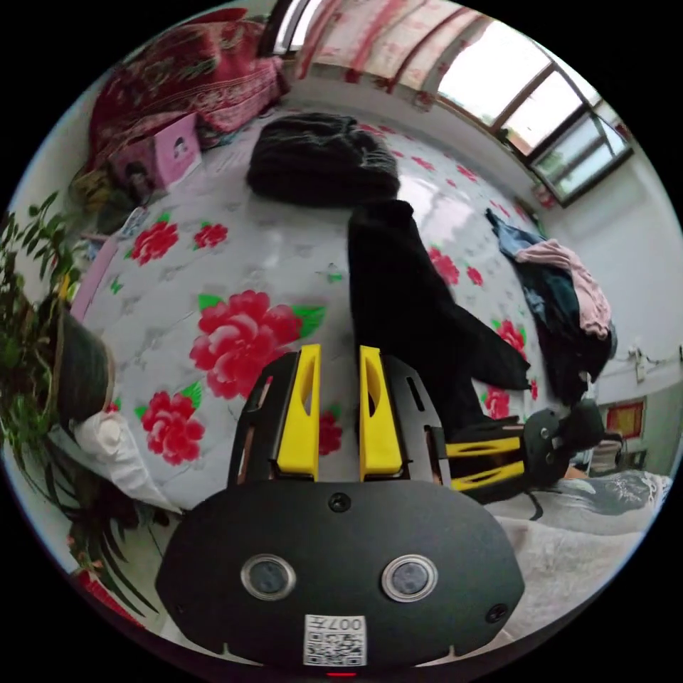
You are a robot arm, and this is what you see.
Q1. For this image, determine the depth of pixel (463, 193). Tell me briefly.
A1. 0.808m or so.

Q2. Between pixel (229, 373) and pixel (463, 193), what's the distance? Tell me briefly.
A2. About 1.374m apart.

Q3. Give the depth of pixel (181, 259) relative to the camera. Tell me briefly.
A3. Maybe 0.347m.

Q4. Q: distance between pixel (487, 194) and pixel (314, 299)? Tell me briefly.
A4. Just about 1.624m.

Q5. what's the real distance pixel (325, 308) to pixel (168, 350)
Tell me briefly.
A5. approx 0.337m

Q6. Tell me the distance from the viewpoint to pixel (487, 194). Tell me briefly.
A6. Depth: 0.970m.

